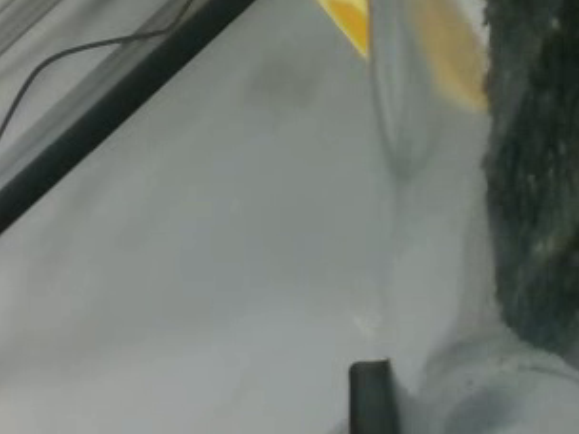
(1) Estimate, in the real 3D scene, the distance from the spot at pixel [332, 360] to the spot at pixel [298, 433].
Solution: ~0.09 m.
(2) Work out which of the spot at pixel [99, 412] and the spot at pixel [298, 433] is closer to the camera.
Solution: The spot at pixel [298, 433].
(3) distance from camera to the spot at pixel [90, 398]?
Solution: ~1.38 m.
